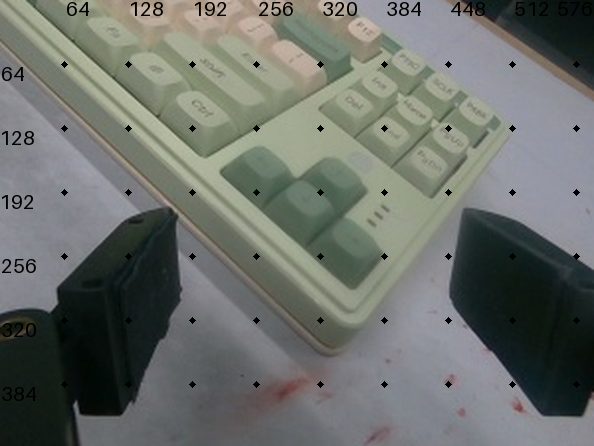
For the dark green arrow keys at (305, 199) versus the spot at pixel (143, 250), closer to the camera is the spot at pixel (143, 250).
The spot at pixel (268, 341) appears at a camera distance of 13.6 cm.
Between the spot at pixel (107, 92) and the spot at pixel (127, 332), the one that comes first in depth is the spot at pixel (127, 332).
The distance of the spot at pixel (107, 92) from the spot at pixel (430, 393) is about 15.0 cm.
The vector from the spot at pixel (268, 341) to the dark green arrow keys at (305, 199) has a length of 4.7 cm.
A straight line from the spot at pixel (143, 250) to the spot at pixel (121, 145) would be 8.3 cm long.
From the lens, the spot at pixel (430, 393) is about 14.5 cm away.
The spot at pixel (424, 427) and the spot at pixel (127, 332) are 10.7 cm apart.
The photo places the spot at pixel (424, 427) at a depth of 13.8 cm.
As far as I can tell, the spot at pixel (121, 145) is 14.8 cm from the camera.
